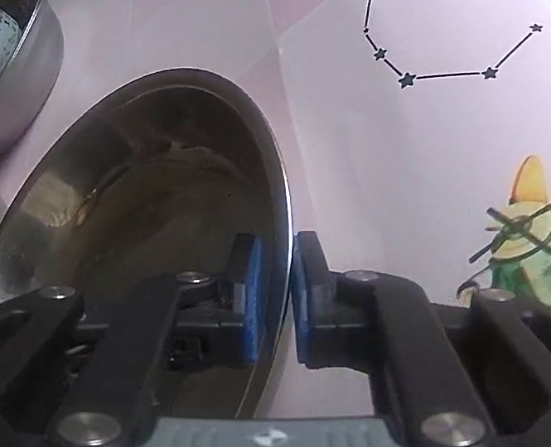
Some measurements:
1. How far is the surface at (99, 125) from where the picture was taken? Round it. Tell me briefly.
About 22 cm.
2. Estimate the distance from the camera to the small basin near (147, 194). Round it. Tell me briefly.
22 cm.
3. Report the point-to-point distance between the surface at (253, 82) and the small basin near (147, 194). Round it. Tell me briefly.
They're about 7 cm apart.
4. How far into the scene is the surface at (395, 209), counting from the camera? Round it. Tell me briefly.
It's 18 cm away.
